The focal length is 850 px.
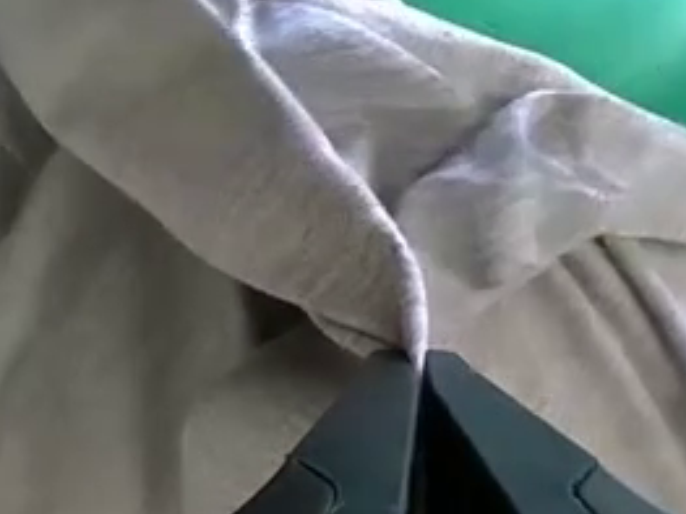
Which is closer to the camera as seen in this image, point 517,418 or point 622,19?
point 517,418

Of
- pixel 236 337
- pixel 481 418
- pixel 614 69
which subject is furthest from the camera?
pixel 614 69

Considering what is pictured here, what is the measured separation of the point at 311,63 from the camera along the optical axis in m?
0.187

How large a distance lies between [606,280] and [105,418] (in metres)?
0.124

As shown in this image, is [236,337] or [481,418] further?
[236,337]

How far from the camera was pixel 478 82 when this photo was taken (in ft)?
0.672

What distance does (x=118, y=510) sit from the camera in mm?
178

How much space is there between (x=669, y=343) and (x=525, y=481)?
0.510ft

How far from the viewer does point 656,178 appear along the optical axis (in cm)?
21.2

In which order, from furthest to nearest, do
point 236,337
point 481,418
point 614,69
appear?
point 614,69, point 236,337, point 481,418

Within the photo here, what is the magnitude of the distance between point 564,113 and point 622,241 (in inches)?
1.43

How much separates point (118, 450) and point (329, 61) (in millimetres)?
97

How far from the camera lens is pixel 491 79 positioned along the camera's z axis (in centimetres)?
20.6

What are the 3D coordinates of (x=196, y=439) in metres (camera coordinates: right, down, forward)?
(-0.031, 0.039, 0.178)

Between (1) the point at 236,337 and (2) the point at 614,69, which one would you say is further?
(2) the point at 614,69

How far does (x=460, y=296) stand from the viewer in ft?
0.612

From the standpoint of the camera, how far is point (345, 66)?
0.190 m

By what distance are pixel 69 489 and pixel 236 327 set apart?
0.049 metres

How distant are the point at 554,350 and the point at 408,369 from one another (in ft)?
0.379

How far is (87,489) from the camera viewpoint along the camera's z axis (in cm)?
17.8

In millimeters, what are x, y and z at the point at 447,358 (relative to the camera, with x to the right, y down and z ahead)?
(12, 12, 101)

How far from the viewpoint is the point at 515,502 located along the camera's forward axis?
6.6cm

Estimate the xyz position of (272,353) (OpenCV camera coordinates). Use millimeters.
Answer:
(-15, 21, 181)
